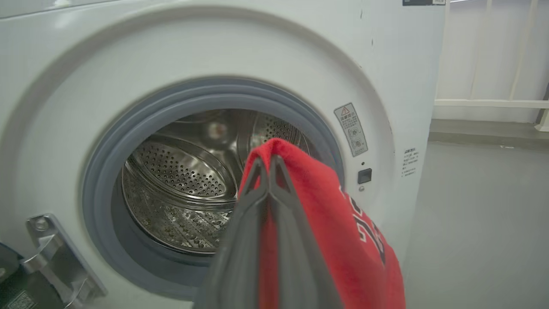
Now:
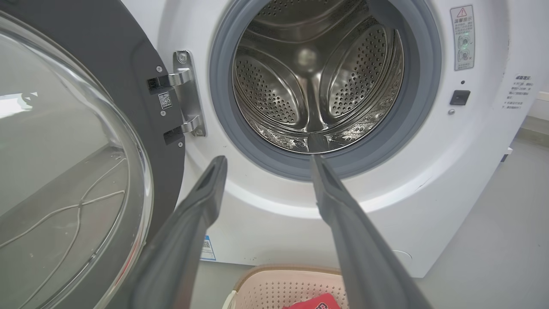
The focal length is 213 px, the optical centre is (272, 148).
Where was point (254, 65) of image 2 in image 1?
[161, 150]
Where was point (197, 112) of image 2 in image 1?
[83, 274]
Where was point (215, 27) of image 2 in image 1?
[77, 181]
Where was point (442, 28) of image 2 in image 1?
[332, 127]
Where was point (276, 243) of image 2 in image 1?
out of view
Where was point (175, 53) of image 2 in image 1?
[28, 222]
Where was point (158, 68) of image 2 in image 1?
[2, 268]
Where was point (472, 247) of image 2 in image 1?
[415, 262]
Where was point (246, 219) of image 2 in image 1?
out of view
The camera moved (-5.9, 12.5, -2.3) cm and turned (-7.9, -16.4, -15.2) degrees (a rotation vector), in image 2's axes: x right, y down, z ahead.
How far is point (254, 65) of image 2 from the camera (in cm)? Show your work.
Same point in image 1: (161, 150)
Lens distortion: small
Corrected for the turn = (161, 150) rotated by (7.9, 16.4, 15.2) degrees = (235, 103)
Disparity in y = 103 - 65 = 38 px
Pixels from centre = 103 - 148 = -45 px
Depth = (focal length * move down - pixels from centre * move ahead) / disparity = (213 * 12.5 - (-45) * (-2.3)) / 38 = (2662.5 - 103.5) / 38 = 2559 / 38 = 67.3 cm
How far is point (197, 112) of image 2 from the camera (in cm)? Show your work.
Same point in image 1: (83, 274)
Lens distortion: too large to triangulate
Depth ~ 36.3 cm
